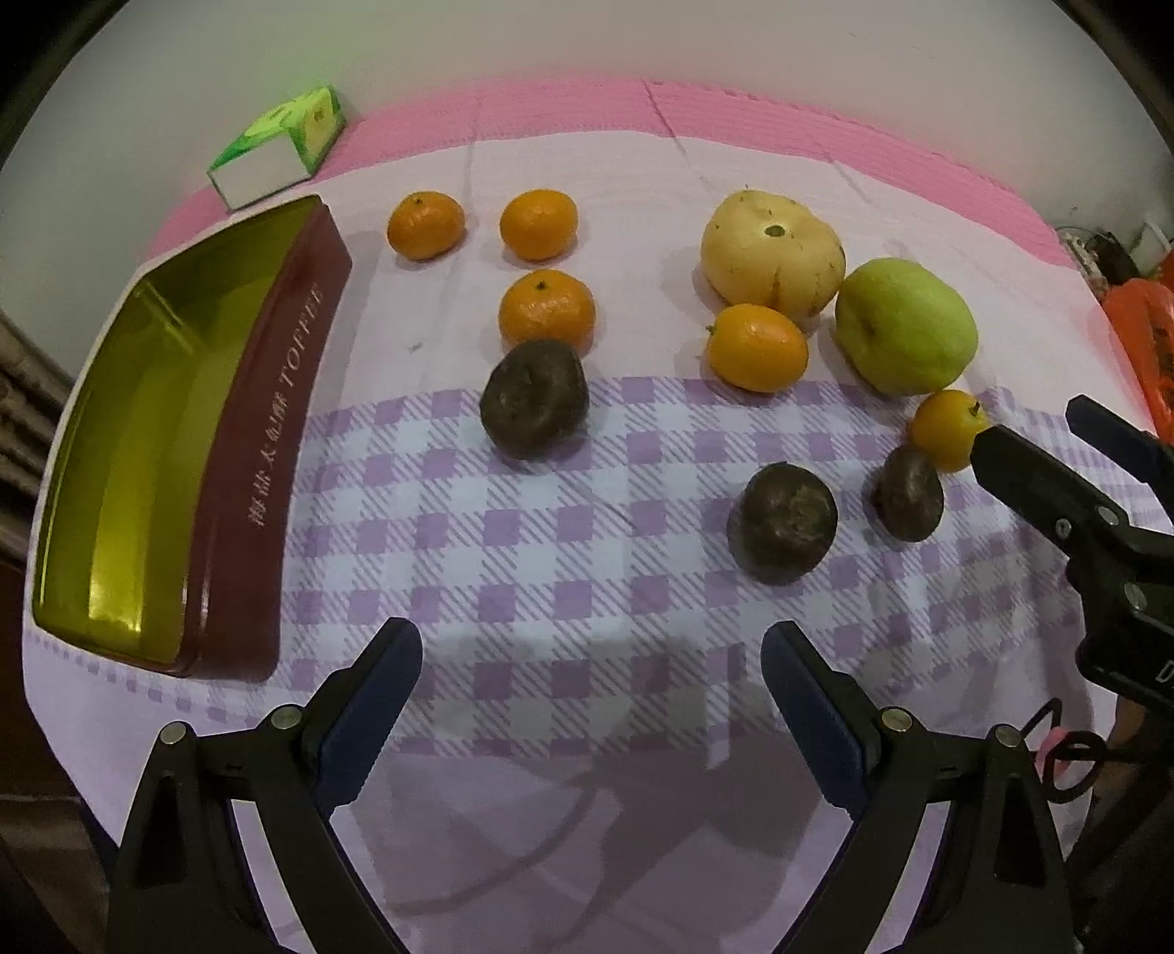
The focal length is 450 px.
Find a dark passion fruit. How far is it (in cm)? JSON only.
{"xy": [536, 398], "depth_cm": 14.2}
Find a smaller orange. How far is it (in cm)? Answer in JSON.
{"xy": [425, 223], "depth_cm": 18.4}
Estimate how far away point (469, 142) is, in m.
0.261
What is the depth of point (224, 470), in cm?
11.7
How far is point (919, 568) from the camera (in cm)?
15.0
